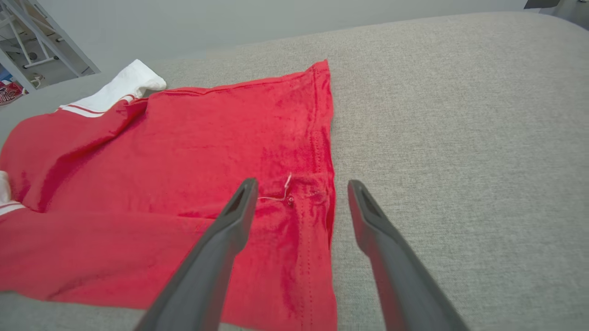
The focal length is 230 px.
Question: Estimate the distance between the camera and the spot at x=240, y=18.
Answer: 53 centimetres

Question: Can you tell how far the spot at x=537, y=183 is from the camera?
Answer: 15 centimetres

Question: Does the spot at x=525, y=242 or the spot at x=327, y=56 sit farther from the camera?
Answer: the spot at x=327, y=56

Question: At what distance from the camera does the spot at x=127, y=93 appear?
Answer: 31 centimetres

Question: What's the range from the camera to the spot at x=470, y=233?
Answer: 14 centimetres

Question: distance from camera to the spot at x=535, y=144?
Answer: 17 centimetres

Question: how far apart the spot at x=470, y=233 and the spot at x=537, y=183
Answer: 7 centimetres

